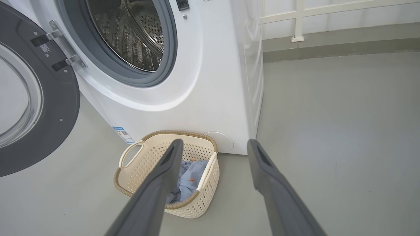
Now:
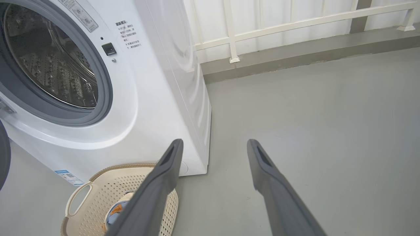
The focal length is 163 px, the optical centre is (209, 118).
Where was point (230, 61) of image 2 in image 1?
[292, 39]
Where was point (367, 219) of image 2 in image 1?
out of view
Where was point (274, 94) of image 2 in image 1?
[342, 83]
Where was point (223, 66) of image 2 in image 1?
[284, 45]
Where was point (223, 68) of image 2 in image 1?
[283, 47]
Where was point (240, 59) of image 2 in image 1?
[305, 38]
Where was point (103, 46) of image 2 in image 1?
[176, 0]
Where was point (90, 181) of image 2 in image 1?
[142, 140]
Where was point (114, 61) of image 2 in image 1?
[185, 17]
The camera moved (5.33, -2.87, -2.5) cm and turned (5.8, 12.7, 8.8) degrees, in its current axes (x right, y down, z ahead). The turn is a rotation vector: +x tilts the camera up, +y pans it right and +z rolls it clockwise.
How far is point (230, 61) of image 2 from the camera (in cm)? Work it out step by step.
In image 1: (292, 39)
Lens distortion: small
Without the rotation = (292, 39) rotated by (-5.8, -12.7, -8.8) degrees = (238, 56)
Shift in x = 238 - 230 = 8 px, too small to triangulate
Estimated depth ≈ 113.3 cm
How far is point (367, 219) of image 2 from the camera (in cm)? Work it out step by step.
In image 1: out of view, so can't triangulate
Estimated depth ≈ 36.3 cm
